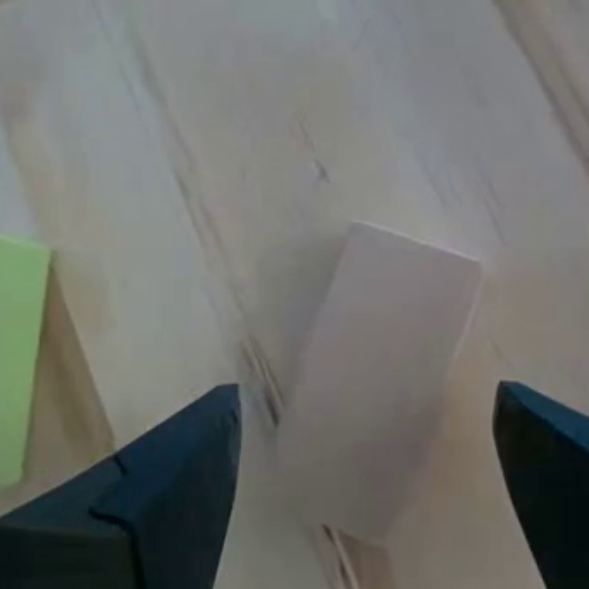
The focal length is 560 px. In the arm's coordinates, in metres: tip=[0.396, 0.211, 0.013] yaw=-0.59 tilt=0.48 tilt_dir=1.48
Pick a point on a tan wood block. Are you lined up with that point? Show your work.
Tan wood block: at (374, 378)
Going straight down, the gripper lands at: (379, 403)
Error right in the image ≈ -0.001 m
Error up in the image ≈ 0.005 m
Image right, in the arm's axes = (cos(yaw), sin(yaw)) = (cos(-0.59), sin(-0.59)) = (0.831, -0.556)
Image up, in the arm's axes = (-sin(yaw), cos(yaw)) = (0.556, 0.831)
Move = error right × image right + error up × image up = -0.001 × (0.831, -0.556) + 0.005 × (0.556, 0.831) = (0.002, 0.005) m
Goal = tip + move = (0.396, 0.211) + (0.002, 0.005) = (0.398, 0.216) m
Distance to move = √(0.002² + 0.005²) = 0.005 m
Lined up (within 0.02 m)? 0.005 < 0.02, so yes
